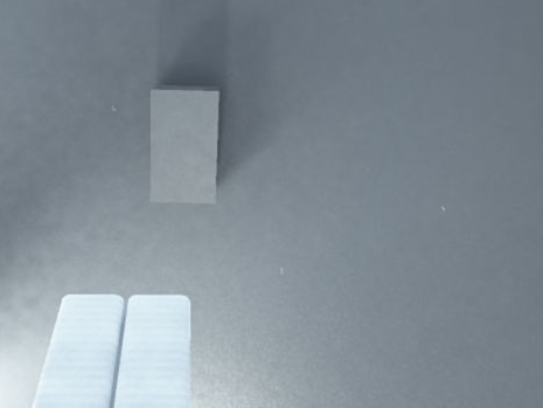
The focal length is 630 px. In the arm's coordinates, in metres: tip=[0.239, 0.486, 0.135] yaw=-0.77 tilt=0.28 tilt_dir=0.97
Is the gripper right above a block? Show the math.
Block: pixel (183, 144)
Spot straight below the gripper: (190, 141)
Gap right in the image: about -0.004 m
Gap up in the image: about -0.001 m
Image right, in the arm's axes = (cos(yaw), sin(yaw)) = (cos(-0.77), sin(-0.77)) = (0.718, -0.696)
Image up, in the arm's axes = (-sin(yaw), cos(yaw)) = (0.696, 0.718)
Move = gap right * image right + gap up * image up = -0.004 * (0.718, -0.696) + (-0.001) * (0.696, 0.718) = (-0.004, 0.002) m
Target = tip + move = (0.239, 0.486) + (-0.004, 0.002) = (0.235, 0.488) m
Distance to move = sqrt((-0.004)^2 + 0.002^2) = 0.004 m
Lined up (within 0.02 m)? 0.004 < 0.02, so yes
